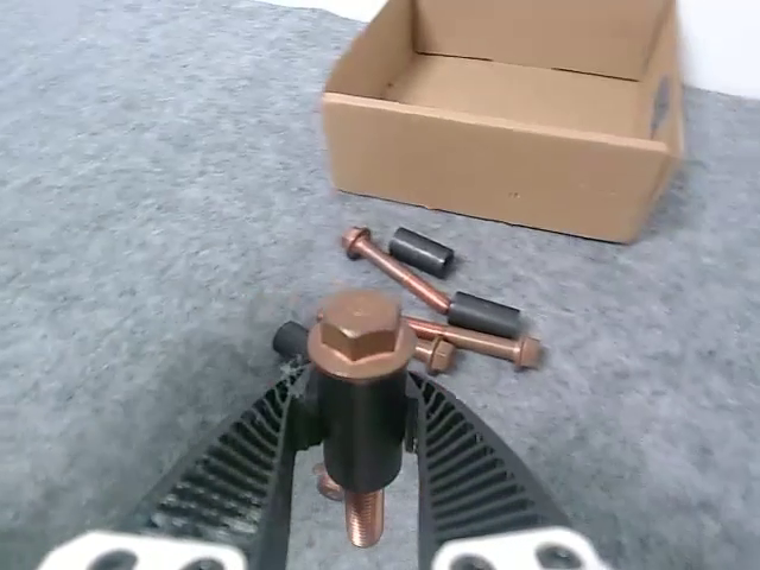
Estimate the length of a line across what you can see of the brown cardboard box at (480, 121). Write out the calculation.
Actual size ≈ 18.6 cm
Endpoints: (324, 121), (682, 121)
Size in the image = 682 - 324 = 358 px
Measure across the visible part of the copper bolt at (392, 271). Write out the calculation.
Actual size ≈ 7.0 cm
Endpoints: (347, 233), (443, 314)
Size in the image = √((443 - 347)² + (314 - 233)²) = 126 px
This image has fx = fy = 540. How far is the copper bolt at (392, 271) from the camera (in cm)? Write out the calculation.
Depth = focal length × actual size / size in the image = 540 × 7.0 / 126 = 30.0 cm
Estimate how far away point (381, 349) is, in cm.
11.1
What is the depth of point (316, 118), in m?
0.396
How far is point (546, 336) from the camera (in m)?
0.277
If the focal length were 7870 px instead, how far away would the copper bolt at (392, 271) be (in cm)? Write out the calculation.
Depth = focal length × actual size / size in the image = 7870 × 7.0 / 126 = 437.2 cm
